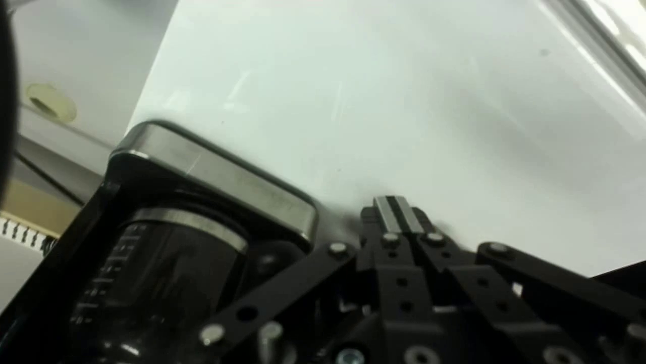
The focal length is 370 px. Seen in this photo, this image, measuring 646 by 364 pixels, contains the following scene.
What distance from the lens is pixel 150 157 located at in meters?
0.321

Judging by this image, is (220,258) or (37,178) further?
(37,178)

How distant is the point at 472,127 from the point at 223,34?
20.0 centimetres

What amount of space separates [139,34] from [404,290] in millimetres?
513

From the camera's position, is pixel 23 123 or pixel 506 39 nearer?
pixel 506 39

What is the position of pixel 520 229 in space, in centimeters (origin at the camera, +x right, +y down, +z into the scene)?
(18.9, 4.4, 35.9)

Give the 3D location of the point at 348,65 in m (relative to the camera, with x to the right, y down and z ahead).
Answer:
(0.017, -0.086, 0.269)

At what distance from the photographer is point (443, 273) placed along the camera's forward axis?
10.9 centimetres

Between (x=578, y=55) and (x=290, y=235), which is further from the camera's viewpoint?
(x=290, y=235)

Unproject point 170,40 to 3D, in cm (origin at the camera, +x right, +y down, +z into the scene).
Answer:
(-11.9, -11.0, 28.5)

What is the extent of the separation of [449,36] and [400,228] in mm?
161

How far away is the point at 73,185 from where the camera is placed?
2.057ft

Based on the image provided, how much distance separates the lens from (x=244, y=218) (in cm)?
33.8

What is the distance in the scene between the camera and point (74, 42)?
0.500 m

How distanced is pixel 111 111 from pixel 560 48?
1.923 feet

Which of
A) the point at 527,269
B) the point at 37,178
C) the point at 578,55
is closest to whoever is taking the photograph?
the point at 527,269

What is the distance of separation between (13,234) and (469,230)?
2.090 ft

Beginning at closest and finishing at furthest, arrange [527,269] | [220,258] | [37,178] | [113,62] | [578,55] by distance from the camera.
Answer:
[527,269] → [578,55] → [220,258] → [113,62] → [37,178]

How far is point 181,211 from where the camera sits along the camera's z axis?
322 millimetres

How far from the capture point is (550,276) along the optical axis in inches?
4.27

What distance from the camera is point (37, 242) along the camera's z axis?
1.838 feet

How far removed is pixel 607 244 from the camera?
35.2 centimetres

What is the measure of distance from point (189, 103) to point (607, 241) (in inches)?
15.95
